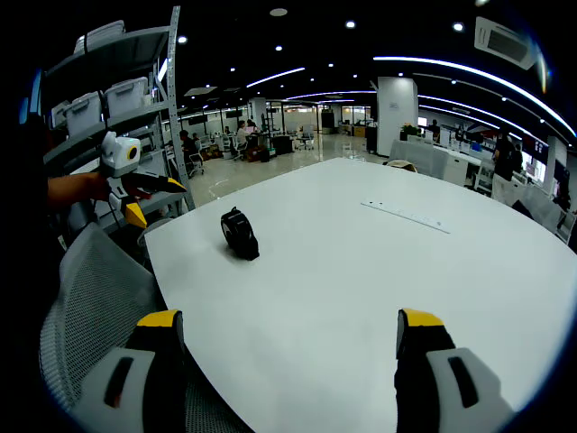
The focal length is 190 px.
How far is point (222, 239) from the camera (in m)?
0.449
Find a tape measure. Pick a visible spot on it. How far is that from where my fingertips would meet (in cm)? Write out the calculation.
Where the fingertips would meet: at (297, 310), depth ≈ 12.5 cm
Tape measure: at (241, 234), depth ≈ 36.3 cm
Forward = object depth − fingertip depth = 36.3 − 12.5 = 23.8 cm
Right of the fingertips ≈ -10.3 cm
Down from the fingertips ≈ -3.9 cm
Straight-line distance = √(forward² + right² + down²) = √(23.8² + (-10.3)² + (-3.9)²) = 26.2 cm
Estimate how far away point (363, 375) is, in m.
0.166
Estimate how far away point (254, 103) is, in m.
5.568
